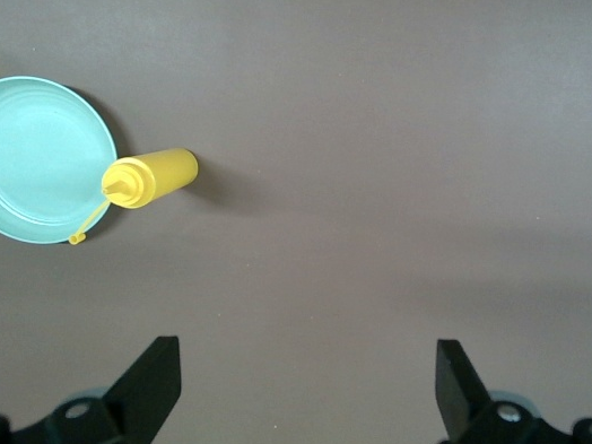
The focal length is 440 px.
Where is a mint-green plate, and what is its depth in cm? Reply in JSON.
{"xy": [33, 159], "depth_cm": 53.8}
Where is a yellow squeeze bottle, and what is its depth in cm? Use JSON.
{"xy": [151, 180], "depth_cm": 40.5}
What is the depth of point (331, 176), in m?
0.539
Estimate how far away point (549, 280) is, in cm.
56.1
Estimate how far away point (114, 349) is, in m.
0.585
